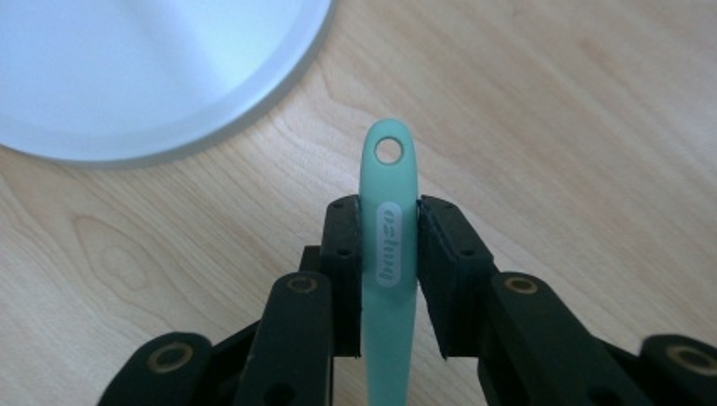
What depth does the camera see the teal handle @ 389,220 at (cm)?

Roughly 10.2 cm from the viewpoint.

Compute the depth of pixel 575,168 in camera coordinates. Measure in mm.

That's 173 mm.

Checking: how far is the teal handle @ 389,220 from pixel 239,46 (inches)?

That's roughly 4.7 in.

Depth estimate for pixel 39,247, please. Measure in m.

0.160 m or so.

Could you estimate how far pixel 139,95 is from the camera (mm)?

It's about 163 mm away.

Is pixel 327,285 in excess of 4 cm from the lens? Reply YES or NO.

YES

